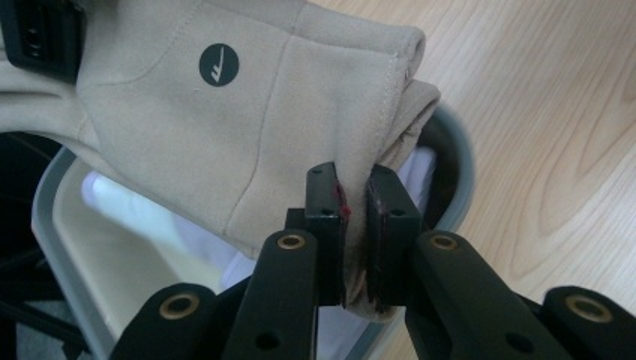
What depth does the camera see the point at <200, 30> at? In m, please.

Approximately 0.155 m

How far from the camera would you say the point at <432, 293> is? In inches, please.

Approximately 2.5 in

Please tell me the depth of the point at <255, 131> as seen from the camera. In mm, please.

Approximately 142 mm

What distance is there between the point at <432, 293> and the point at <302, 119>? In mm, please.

Approximately 86 mm

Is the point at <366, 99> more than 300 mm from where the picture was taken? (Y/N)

N

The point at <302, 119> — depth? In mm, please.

Approximately 129 mm

